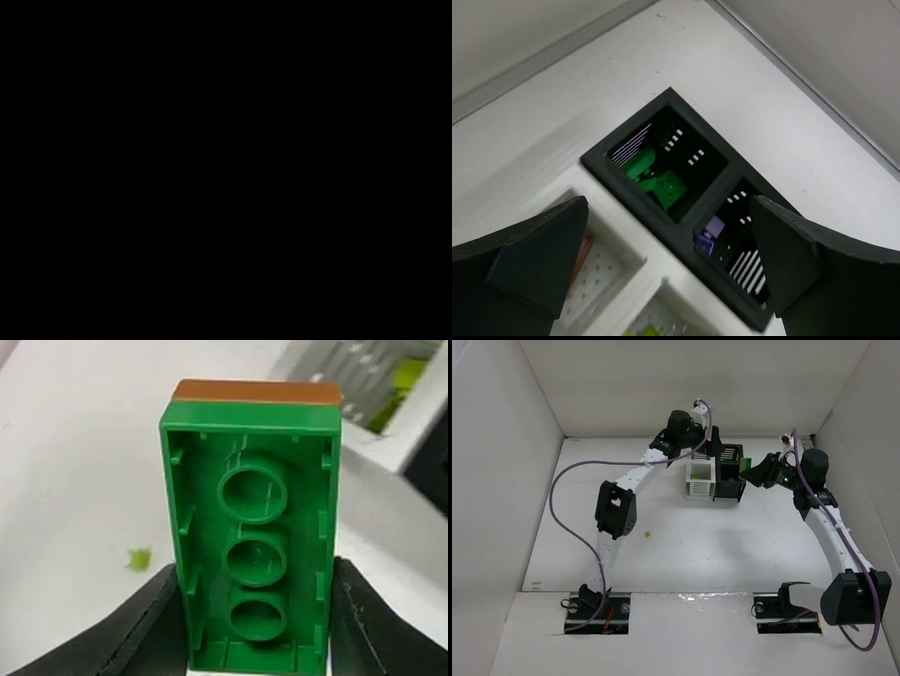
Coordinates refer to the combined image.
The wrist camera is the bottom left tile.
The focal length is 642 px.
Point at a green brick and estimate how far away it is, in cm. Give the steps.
Pixel: (253, 529)
Edges: (171, 523), (333, 532)
Apparent size = √((333 - 171)² + (532 - 523)²) = 162 px
Real size ≈ 3.1 cm
Depth = focal length · real size / apparent size = 642 · 3.1 / 162 = 12.3 cm
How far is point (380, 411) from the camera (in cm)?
41.5
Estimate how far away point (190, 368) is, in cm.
60.6
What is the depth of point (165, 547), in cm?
53.9
